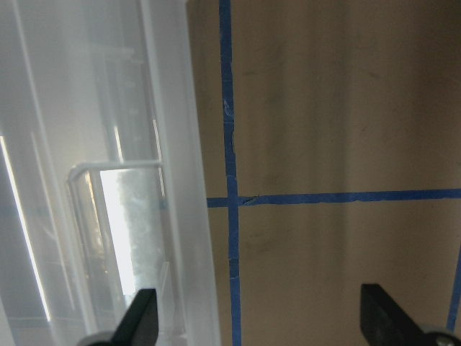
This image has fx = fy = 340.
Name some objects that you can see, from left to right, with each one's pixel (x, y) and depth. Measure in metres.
blue tape: [212, 202], 0.327 m
blue tape: [232, 200], 0.327 m
blue tape: [340, 197], 0.328 m

